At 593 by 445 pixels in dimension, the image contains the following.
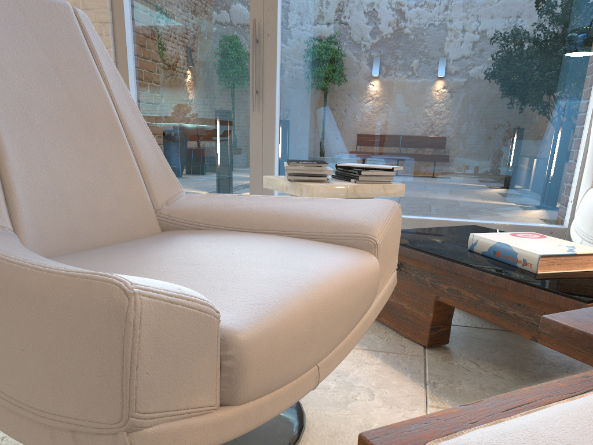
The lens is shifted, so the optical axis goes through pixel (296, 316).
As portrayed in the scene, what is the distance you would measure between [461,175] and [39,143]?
258cm

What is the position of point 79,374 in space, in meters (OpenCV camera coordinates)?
(-0.26, 0.07, 0.61)

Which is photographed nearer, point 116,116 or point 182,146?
point 116,116

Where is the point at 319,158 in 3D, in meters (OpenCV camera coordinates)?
(0.15, -1.03, 3.28)

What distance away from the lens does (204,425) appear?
2.38 ft

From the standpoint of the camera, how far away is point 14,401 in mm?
705

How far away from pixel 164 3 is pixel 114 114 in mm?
2364

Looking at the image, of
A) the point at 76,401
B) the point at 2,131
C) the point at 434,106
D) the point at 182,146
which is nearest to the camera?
the point at 76,401

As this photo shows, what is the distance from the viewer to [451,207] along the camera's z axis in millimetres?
3189

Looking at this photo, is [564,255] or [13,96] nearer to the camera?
[13,96]

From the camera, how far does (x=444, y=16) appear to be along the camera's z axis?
287 centimetres

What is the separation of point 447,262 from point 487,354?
39cm

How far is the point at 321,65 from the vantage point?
3097mm

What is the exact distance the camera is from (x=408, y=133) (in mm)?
3110

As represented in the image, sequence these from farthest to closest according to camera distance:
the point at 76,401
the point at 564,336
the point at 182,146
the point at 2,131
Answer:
1. the point at 182,146
2. the point at 2,131
3. the point at 564,336
4. the point at 76,401

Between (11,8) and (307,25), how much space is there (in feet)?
7.42

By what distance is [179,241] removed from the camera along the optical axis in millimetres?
1252

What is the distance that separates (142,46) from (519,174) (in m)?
2.54

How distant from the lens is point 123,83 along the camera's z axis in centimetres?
141

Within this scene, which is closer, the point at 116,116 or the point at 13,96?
the point at 13,96

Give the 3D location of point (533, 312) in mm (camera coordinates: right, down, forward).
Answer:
(640, -13, 1362)

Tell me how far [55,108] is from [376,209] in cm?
82

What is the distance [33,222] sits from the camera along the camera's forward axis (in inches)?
44.4
